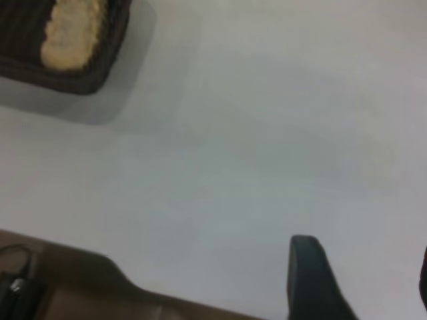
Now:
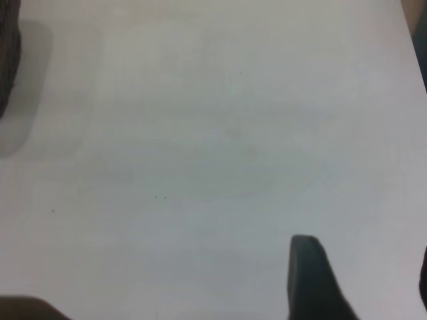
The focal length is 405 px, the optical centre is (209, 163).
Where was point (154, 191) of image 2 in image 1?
[225, 182]
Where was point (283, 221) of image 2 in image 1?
[344, 237]
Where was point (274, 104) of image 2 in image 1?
[358, 118]
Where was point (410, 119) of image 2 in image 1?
out of view
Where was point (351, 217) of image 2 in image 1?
[415, 247]
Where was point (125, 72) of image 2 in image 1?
[218, 62]
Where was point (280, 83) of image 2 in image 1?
[369, 98]
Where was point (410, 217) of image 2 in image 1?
out of view
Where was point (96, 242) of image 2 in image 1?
[166, 218]
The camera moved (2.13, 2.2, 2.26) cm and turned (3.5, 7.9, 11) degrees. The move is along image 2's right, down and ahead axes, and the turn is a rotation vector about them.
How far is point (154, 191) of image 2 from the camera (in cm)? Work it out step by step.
Match in image 1: (225, 182)
Lens distortion: small
Corrected for the turn = (225, 182) rotated by (-3.5, -7.9, -11) degrees = (175, 209)
Disparity in x = 175 - 154 = 21 px
Pixels from centre = 175 - 209 = -34 px
Depth = (focal length * move right - pixels from centre * move ahead) / disparity = (405 * 2.13 - (-34) * 2.26) / 21 = (862.65 - (-76.84)) / 21 = 939.49 / 21 = 44.7 cm
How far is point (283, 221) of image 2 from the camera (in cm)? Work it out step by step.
Match in image 1: (344, 237)
Lens distortion: small
Corrected for the turn = (344, 237) rotated by (-3.5, -7.9, -11) degrees = (299, 238)
Disparity in y = 238 - 221 = 17 px
Pixels from centre = 238 - 163 = 75 px
Depth = (focal length * move down - pixels from centre * move ahead) / disparity = (405 * 2.2 - 75 * 2.26) / 17 = (891 - 169.5) / 17 = 721.5 / 17 = 42.4 cm
